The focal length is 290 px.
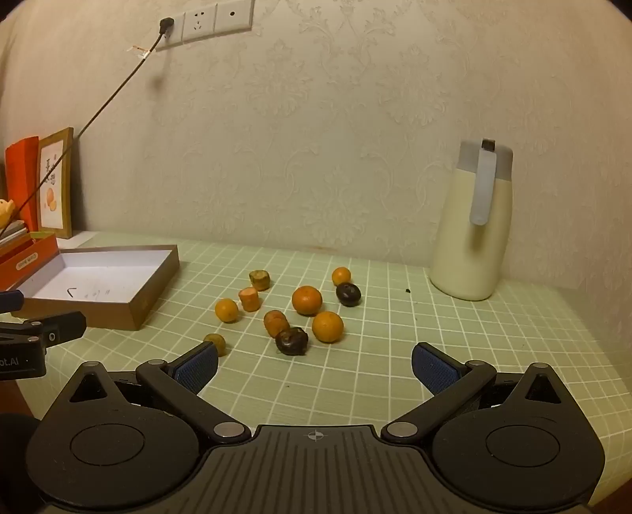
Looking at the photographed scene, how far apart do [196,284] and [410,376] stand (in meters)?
0.382

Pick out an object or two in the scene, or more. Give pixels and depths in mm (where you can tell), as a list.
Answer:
- fruits [306,301]: 415 mm
- table [395,316]: 436 mm
- cream thermos jug [469,221]

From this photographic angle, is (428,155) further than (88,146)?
No

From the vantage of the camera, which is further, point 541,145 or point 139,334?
point 541,145

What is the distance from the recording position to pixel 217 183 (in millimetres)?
634

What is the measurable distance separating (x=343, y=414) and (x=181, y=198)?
626 mm

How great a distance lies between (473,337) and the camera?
15.31 inches

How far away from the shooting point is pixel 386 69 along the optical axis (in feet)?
1.524

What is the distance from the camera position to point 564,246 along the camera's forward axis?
0.519m

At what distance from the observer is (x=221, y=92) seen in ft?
1.766

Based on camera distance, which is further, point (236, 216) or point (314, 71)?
point (236, 216)

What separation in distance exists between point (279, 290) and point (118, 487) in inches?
18.11

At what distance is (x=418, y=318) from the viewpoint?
433 millimetres

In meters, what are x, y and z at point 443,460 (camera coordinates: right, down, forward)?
(0.025, 0.037, 0.046)

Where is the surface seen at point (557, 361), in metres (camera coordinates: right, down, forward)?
(0.369, 0.134, 0.325)

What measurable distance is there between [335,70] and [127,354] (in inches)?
23.68

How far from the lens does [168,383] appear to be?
7.5cm

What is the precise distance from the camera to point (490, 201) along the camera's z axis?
1.195 feet
